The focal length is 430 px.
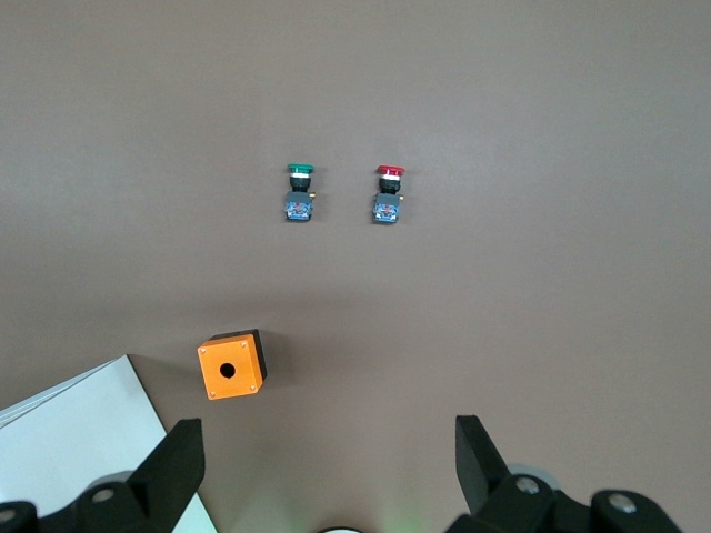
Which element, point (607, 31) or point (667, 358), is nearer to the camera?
point (607, 31)

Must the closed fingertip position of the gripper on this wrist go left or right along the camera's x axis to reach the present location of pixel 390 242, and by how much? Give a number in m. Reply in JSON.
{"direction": "right", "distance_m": 0.058}

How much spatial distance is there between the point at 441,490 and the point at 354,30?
2.320 feet

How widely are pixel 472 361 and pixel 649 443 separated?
1.015 feet

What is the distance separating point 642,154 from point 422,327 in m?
0.399

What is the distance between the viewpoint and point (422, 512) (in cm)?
69.2

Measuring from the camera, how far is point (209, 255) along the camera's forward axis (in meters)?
0.644

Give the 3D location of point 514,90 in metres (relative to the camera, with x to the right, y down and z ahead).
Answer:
(0.220, -0.250, 0.599)

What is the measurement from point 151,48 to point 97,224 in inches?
10.61

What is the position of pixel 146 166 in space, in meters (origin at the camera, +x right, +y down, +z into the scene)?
(-0.312, -0.151, 0.629)

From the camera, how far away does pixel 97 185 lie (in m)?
0.635

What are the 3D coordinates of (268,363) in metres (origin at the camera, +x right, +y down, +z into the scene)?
(-0.139, 0.148, 0.664)

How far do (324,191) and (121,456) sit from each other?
451 mm

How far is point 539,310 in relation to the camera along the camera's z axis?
641 millimetres

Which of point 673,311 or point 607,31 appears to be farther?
point 673,311

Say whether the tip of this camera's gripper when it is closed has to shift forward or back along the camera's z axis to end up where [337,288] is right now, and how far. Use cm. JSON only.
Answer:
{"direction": "forward", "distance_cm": 48.2}

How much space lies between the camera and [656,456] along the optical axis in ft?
2.187

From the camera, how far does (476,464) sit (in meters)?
0.122

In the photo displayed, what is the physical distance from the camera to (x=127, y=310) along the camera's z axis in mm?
659

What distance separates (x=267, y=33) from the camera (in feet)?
1.964

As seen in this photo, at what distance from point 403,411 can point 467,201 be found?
335mm

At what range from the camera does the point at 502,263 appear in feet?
2.077

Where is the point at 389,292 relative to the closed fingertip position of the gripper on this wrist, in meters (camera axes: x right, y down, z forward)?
(0.057, -0.023, 0.480)

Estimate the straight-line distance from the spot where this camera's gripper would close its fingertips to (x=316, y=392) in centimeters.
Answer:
52.5
